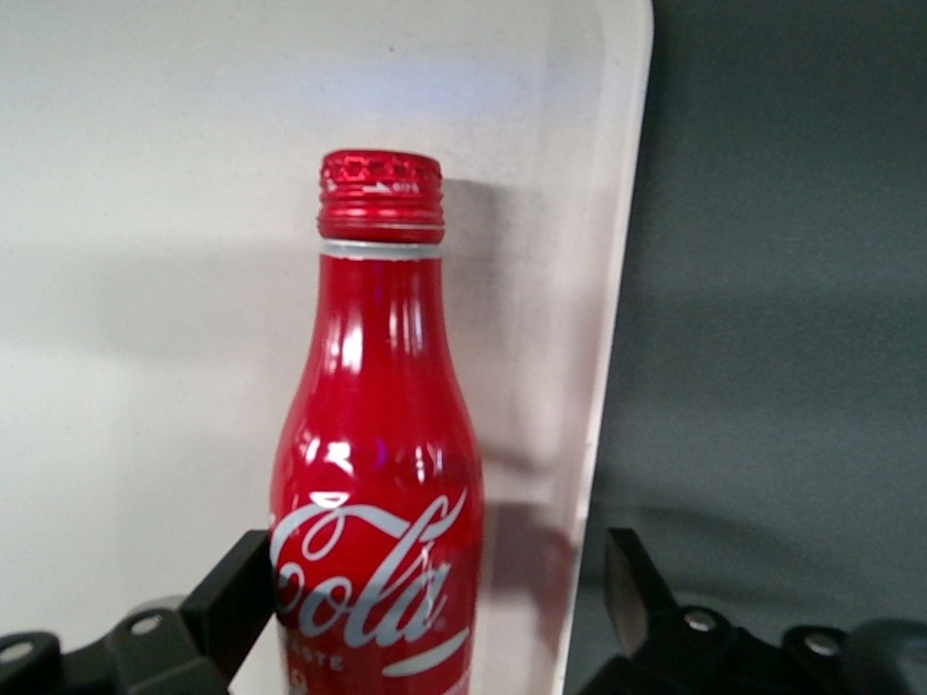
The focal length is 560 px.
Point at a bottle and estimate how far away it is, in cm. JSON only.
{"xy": [380, 435], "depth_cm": 11.7}
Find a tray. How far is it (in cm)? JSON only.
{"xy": [145, 216], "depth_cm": 17.0}
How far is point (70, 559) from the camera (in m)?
0.20
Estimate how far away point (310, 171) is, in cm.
16.3
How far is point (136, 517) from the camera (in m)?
0.19
